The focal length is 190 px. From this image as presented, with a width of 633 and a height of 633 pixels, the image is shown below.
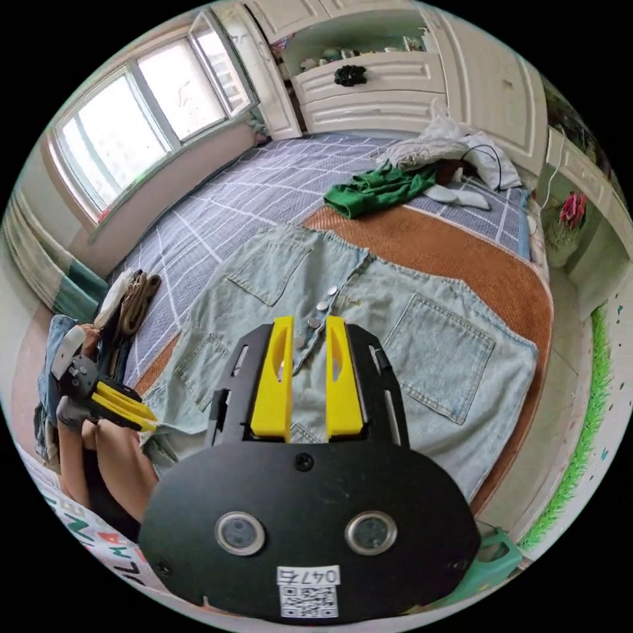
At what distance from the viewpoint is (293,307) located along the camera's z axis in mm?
427

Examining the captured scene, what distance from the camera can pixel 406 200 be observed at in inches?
21.59

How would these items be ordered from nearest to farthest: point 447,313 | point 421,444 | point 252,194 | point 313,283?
point 421,444 < point 447,313 < point 313,283 < point 252,194

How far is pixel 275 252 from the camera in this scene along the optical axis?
1.753ft

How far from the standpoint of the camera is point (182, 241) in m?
0.907

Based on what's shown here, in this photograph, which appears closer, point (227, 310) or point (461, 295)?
point (461, 295)

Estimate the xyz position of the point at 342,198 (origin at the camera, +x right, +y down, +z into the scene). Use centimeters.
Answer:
(8.4, -41.8, 54.4)

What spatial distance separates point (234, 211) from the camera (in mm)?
867

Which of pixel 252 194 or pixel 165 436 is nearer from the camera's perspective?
pixel 165 436

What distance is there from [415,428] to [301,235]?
0.578 meters

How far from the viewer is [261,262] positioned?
534 millimetres

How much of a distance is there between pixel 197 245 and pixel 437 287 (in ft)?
3.377

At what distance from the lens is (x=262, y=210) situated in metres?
0.767

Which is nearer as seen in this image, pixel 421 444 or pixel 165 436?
pixel 421 444

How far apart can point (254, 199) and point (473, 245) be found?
1040mm

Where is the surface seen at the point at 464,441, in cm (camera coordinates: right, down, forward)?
(25.2, 20.3, 22.1)

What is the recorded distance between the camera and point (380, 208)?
54.8cm

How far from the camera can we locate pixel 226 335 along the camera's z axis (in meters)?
0.442

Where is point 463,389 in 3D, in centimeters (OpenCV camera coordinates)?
(27.0, 12.2, 27.0)

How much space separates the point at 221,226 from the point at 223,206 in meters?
0.299

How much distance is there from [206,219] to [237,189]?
0.352 metres

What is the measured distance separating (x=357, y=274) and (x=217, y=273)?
435 mm

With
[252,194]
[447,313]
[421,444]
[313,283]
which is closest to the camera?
[421,444]
